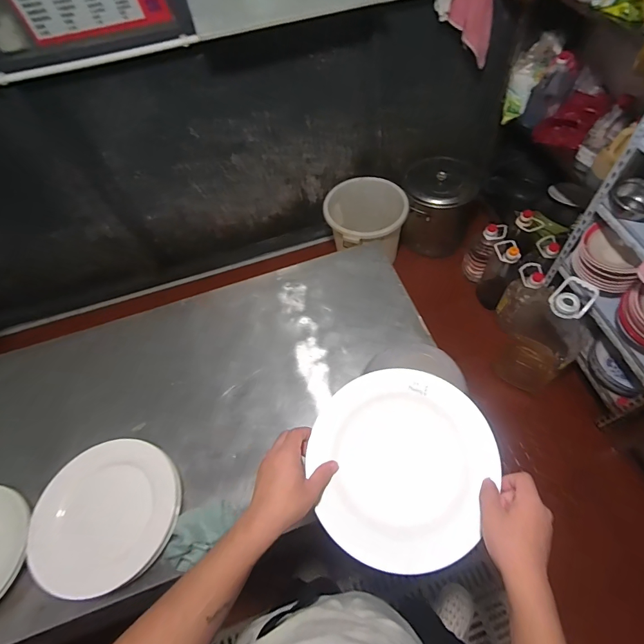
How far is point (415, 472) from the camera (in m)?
0.54
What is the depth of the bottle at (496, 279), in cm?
172.2
